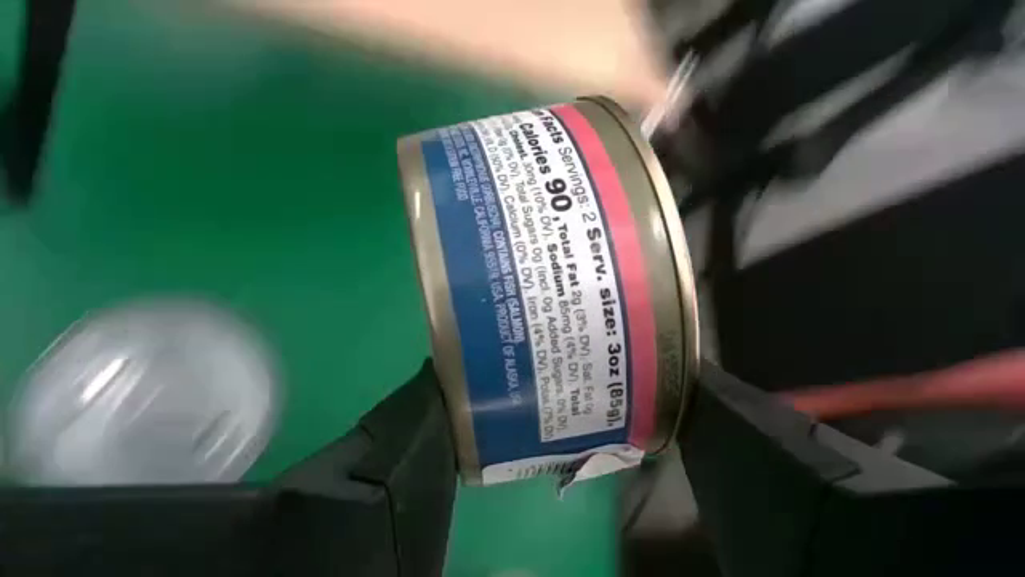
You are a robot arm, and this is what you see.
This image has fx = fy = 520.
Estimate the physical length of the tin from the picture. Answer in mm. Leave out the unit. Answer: 70
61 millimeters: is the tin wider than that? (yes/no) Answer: No.
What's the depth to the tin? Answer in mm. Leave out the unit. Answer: 82
